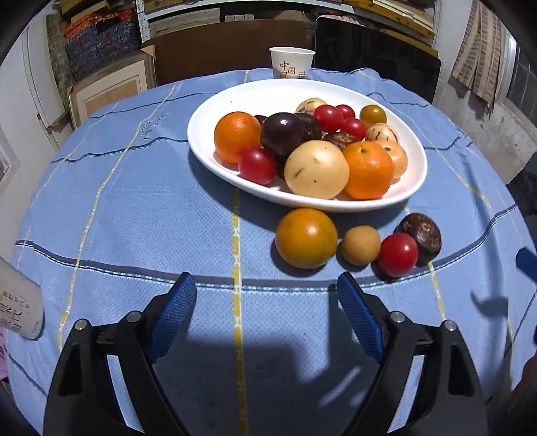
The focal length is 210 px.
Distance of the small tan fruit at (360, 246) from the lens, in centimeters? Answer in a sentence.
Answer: The z-distance from the camera to the small tan fruit at (360, 246) is 11.8 cm.
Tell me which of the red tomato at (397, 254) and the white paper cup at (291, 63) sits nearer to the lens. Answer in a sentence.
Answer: In this photo, of the red tomato at (397, 254) and the white paper cup at (291, 63), the one closer to the camera is the red tomato.
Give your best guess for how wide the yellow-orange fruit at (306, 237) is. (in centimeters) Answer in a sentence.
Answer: The yellow-orange fruit at (306, 237) measures 3.8 cm across.
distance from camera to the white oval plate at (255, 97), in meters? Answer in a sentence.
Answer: The estimated depth of the white oval plate at (255, 97) from the camera is 0.249 m.
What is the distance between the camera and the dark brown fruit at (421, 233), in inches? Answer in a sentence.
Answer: Measured from the camera, the dark brown fruit at (421, 233) is 4.9 in away.
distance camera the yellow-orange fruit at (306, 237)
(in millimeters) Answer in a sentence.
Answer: The yellow-orange fruit at (306, 237) lies at roughly 110 mm from the camera.
